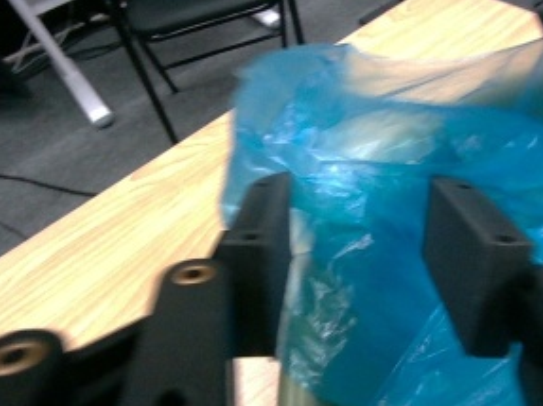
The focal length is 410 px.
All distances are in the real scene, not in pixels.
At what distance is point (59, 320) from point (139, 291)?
0.065 metres

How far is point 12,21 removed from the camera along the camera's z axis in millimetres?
1674

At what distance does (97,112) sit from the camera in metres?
1.472

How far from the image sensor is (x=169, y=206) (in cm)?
39.4

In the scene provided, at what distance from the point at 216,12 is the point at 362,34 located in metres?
0.572

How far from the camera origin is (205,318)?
0.063 metres

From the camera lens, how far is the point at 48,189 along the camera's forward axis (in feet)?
4.420

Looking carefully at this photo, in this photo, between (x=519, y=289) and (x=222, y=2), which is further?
(x=222, y=2)

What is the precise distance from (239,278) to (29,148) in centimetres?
163.1

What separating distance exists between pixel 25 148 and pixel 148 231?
4.374 ft

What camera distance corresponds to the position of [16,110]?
1633 millimetres

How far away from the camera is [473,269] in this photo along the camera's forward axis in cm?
7.3

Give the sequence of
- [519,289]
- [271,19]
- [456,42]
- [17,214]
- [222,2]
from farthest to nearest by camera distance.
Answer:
[271,19] → [17,214] → [222,2] → [456,42] → [519,289]

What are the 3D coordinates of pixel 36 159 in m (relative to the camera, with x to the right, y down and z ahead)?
(-0.762, -0.144, 1.442)

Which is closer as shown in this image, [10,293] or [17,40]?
[10,293]

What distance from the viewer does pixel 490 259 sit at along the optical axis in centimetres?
6.8

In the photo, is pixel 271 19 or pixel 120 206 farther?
pixel 271 19

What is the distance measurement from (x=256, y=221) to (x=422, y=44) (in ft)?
1.510

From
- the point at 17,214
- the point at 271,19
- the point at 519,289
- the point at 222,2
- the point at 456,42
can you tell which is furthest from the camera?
the point at 271,19

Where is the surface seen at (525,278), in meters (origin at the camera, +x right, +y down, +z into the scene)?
(0.045, 0.014, 0.068)

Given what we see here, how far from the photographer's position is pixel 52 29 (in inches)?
71.52

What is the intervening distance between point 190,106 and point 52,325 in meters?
1.186

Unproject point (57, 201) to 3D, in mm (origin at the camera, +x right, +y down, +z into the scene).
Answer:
(-633, -7, 1310)
